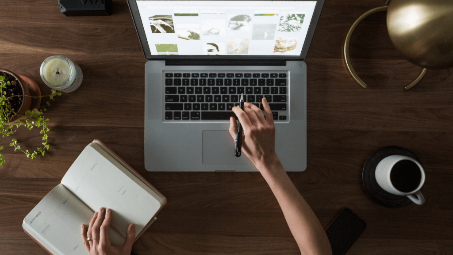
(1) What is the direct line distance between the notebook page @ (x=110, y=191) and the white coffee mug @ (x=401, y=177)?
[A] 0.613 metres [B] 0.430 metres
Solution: A
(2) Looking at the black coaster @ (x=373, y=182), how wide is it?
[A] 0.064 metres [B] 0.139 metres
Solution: B
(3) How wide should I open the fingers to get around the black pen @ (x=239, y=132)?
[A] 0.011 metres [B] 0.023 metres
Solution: A
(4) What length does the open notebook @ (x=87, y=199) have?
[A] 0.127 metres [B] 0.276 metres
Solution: B
